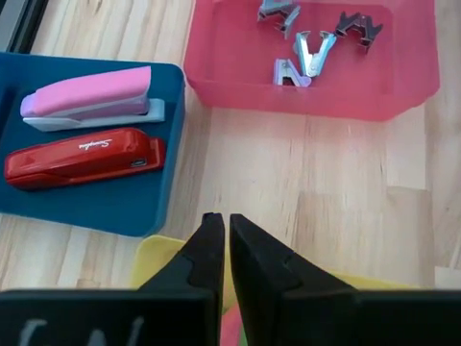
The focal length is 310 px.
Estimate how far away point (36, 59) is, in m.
0.359
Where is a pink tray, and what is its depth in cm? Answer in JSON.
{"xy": [373, 85], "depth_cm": 37.3}
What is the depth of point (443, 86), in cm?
36.5
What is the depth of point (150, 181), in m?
0.368
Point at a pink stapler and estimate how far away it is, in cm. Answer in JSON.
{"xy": [99, 100], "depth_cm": 33.3}
